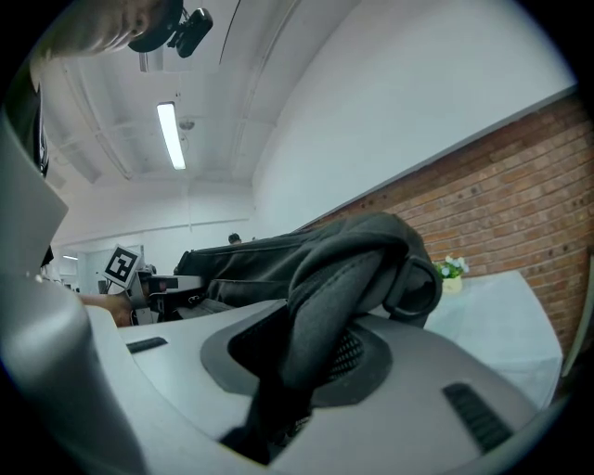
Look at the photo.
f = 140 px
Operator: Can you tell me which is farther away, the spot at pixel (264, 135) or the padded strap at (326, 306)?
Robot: the spot at pixel (264, 135)
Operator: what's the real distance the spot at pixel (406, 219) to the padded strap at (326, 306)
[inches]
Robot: 37.1 inches
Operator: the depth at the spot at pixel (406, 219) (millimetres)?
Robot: 746 millimetres
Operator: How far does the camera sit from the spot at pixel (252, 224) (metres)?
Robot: 2.885 metres
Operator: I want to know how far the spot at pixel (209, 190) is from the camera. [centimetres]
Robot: 255.2 centimetres
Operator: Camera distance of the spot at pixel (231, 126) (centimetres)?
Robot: 162.7 centimetres
